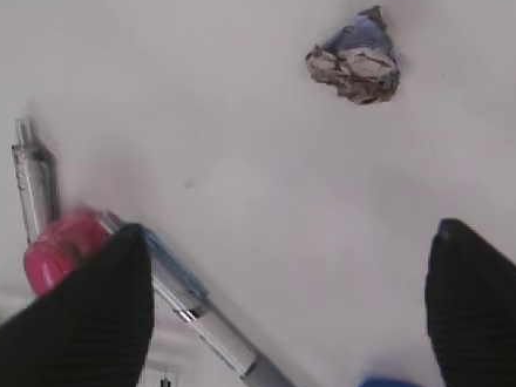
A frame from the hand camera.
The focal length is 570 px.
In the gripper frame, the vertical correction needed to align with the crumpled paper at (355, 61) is 0.3 cm up.
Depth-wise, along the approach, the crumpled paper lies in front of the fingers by 10.5 cm.
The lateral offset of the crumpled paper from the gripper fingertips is 2.8 cm to the right.
